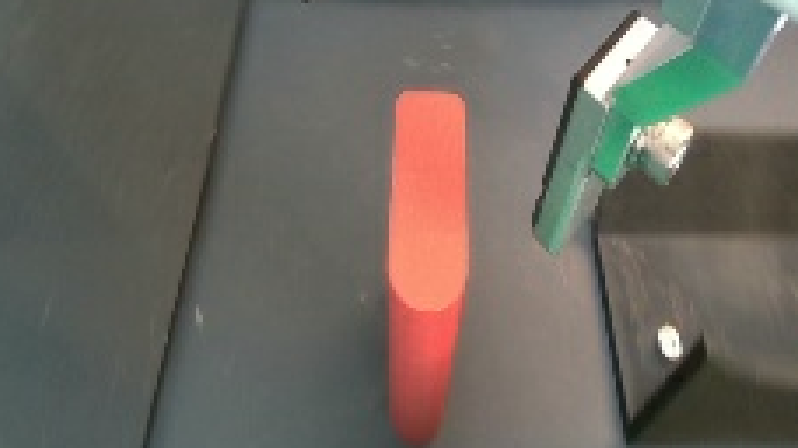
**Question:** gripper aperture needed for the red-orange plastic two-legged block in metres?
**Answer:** around 0.023 m

